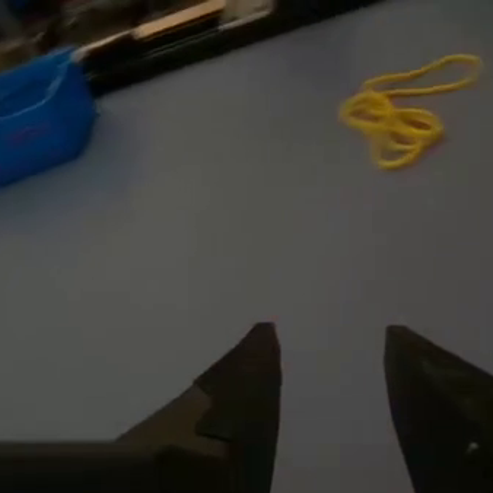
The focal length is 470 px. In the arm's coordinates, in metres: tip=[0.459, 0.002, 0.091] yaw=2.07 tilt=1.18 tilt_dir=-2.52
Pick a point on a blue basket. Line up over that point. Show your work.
Blue basket: at (6, 129)
Where the gripper would land: (395, 488)
Error right in the picture ≈ -0.255 m
Error up in the picture ≈ 0.280 m
Picture right, in the arm's axes = (cos(yaw), sin(yaw)) = (cos(2.07), sin(2.07)) = (-0.479, 0.878)
Picture up, in the arm's axes = (-sin(yaw), cos(yaw)) = (-0.878, -0.479)
Move = error right · picture right + error up · picture up = -0.255 · (-0.479, 0.878) + 0.280 · (-0.878, -0.479) = (-0.124, -0.358) m
Target = tip + move = (0.459, 0.002) + (-0.124, -0.358) = (0.335, -0.356) m
Distance to move = √((-0.124)² + (-0.358)²) = 0.379 m
Lined up already (within 0.02 m)? 0.379 ≥ 0.02, so no
